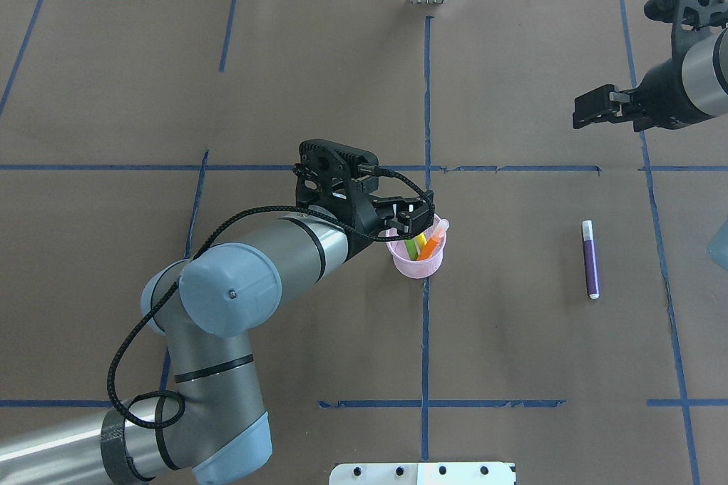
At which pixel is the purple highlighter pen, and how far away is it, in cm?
(592, 265), 82.7 cm
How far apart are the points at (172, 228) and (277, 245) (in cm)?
50.6
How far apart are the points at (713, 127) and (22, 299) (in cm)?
122.9
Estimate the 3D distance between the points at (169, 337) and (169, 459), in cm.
11.2
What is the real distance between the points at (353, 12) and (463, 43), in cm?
23.7
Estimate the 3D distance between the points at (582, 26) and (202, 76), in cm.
76.4
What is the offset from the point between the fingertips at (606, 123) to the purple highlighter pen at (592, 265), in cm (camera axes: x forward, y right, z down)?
16.5, 3.2, 20.2
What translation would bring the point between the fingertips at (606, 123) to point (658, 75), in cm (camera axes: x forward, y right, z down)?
-14.9, 0.3, -1.7
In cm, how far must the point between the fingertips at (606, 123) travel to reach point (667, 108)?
15.2
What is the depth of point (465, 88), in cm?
96.3
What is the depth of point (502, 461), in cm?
72.0
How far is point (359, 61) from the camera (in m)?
0.98
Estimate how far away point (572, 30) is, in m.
1.02
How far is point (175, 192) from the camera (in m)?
0.88
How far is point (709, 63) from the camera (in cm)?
44.7
